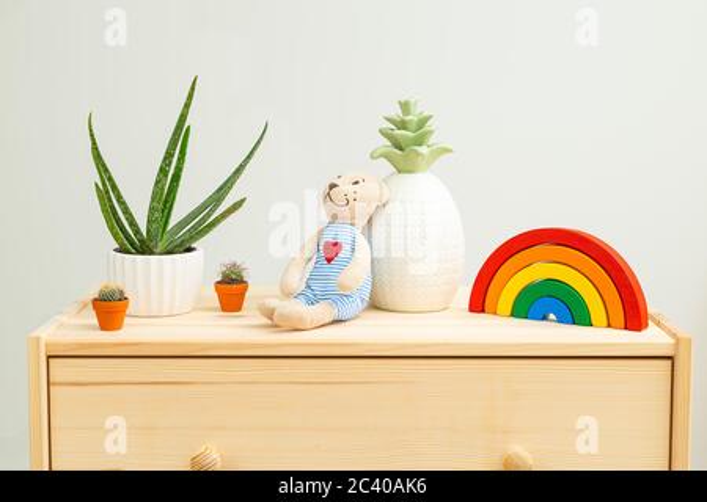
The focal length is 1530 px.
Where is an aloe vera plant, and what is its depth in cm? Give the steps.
Pixel: (165, 198)
Opposite edges: (107, 228), (266, 130)
Apparent size = √((266 − 107)² + (228 − 130)²) = 187 px
Physical size ≈ 18.6 cm
Distance = focal length × physical size ÷ apparent size = 1530 × 18.6 ÷ 187 = 152.2 cm
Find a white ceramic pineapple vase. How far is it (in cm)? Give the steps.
Pixel: (415, 221)
Opposite edges: (410, 101), (418, 311)
Apparent size = √((418 − 410)² + (311 − 101)²) = 210 px
Physical size ≈ 21.1 cm
Distance = focal length × physical size ÷ apparent size = 1530 × 21.1 ÷ 210 = 153.7 cm
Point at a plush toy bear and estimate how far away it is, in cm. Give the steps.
Pixel: (332, 259)
Opposite edges: (299, 328), (371, 176)
Apparent size = √((371 − 299)² + (328 − 176)²) = 168 px
Physical size ≈ 16.6 cm
Distance = focal length × physical size ÷ apparent size = 1530 × 16.6 ÷ 168 = 151.2 cm
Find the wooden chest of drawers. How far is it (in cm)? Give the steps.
Pixel: (355, 394)
Opposite edges: (30, 389), (685, 394)
Apparent size = √((685 − 30)² + (394 − 389)²) = 655 px
Physical size ≈ 61.1 cm
Distance = focal length × physical size ÷ apparent size = 1530 × 61.1 ÷ 655 = 142.7 cm
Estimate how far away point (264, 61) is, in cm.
194.9
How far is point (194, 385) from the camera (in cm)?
142.6
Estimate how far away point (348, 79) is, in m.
1.952
